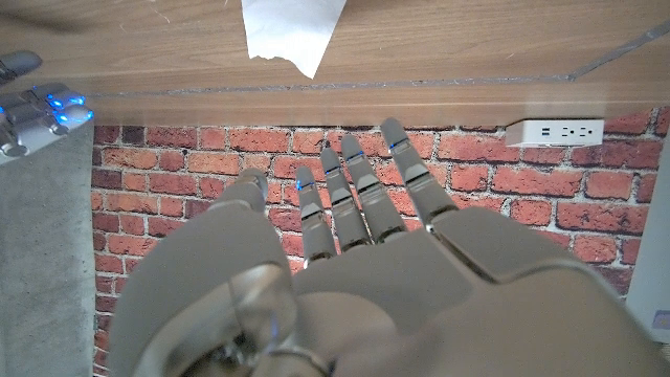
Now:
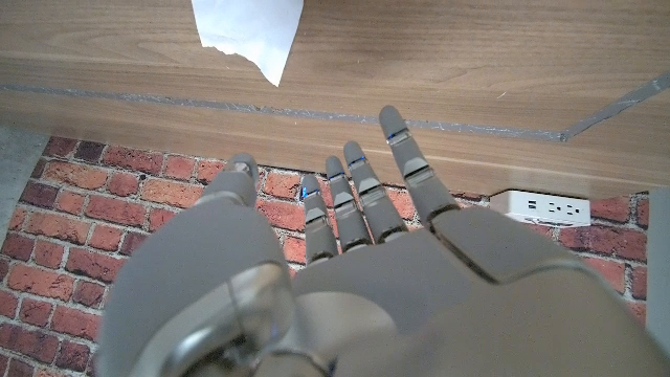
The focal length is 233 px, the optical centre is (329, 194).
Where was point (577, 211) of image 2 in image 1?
[590, 132]
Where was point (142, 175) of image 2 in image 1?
[184, 150]
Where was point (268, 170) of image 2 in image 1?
[293, 129]
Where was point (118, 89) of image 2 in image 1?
[165, 87]
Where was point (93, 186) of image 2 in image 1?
[148, 166]
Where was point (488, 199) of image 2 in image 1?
[504, 129]
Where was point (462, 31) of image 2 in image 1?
[471, 20]
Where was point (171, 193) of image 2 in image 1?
[212, 163]
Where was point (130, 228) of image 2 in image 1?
[187, 197]
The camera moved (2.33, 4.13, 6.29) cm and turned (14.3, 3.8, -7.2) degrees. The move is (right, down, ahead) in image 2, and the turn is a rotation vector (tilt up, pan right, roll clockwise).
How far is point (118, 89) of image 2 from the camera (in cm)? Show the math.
Match in image 1: (165, 87)
Lens distortion: small, but non-square pixels can throw off triangulation
Estimated depth ≈ 34.0 cm
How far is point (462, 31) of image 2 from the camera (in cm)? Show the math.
Match in image 1: (471, 20)
Lens distortion: small, but non-square pixels can throw off triangulation
Estimated depth ≈ 16.8 cm
